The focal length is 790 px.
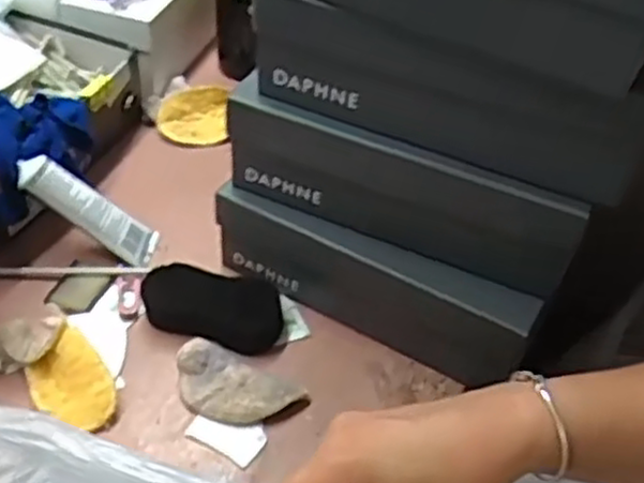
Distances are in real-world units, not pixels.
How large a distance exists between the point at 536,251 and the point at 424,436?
0.28 metres

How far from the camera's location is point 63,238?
76.6 cm

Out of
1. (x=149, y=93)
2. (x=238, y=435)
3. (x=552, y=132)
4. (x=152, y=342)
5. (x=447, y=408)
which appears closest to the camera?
(x=447, y=408)

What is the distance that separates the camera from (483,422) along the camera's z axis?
1.200ft

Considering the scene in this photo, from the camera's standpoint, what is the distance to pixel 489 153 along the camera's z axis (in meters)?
0.59

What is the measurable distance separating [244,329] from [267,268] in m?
0.07

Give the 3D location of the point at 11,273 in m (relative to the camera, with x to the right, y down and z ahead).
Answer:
(-0.293, 0.030, 0.740)

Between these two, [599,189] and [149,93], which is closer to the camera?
[599,189]

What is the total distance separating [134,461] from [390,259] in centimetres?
34.6

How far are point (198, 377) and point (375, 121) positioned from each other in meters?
0.26

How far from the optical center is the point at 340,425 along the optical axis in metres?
0.37

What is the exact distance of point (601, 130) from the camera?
1.718 ft

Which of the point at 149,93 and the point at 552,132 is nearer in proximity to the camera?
the point at 552,132

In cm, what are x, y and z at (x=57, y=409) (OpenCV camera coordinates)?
(-21.7, 13.8, 64.2)

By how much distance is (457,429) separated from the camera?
1.192 ft

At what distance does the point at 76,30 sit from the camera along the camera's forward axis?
0.88 m

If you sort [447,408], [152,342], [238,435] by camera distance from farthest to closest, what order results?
[152,342] > [238,435] > [447,408]

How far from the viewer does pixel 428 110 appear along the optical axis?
1.922 ft

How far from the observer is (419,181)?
61.8 centimetres

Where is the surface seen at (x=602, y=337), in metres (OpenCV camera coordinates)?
(0.338, 0.116, 0.966)

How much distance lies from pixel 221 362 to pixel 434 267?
7.75 inches

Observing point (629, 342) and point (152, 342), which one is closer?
point (152, 342)

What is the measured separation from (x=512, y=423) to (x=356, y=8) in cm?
31.7
